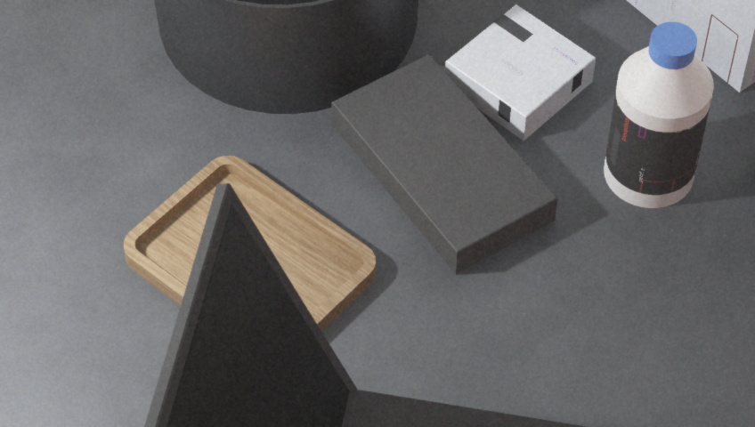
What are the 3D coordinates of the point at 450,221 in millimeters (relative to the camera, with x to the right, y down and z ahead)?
(49, 5, 1300)

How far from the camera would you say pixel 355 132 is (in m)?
1.349

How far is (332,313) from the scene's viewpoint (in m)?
1.276

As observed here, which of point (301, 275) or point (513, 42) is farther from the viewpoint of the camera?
point (513, 42)

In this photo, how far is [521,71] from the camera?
1.378 m

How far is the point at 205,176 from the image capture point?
133.8 centimetres

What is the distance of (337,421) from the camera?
1.206 m

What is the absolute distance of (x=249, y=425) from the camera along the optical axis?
1.091 metres

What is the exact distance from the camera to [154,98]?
4.589 feet

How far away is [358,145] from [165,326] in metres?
0.192

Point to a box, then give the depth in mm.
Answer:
(521, 71), 1378 mm

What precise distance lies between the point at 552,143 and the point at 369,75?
0.461 feet

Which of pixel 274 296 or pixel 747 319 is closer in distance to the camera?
pixel 274 296

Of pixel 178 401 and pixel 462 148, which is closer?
pixel 178 401

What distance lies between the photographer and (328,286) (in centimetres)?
129.6

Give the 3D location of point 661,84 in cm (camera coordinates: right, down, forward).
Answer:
(18.4, -8.4, 125.6)

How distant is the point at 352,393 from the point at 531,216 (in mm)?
183

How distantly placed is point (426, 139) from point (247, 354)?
11.87 inches
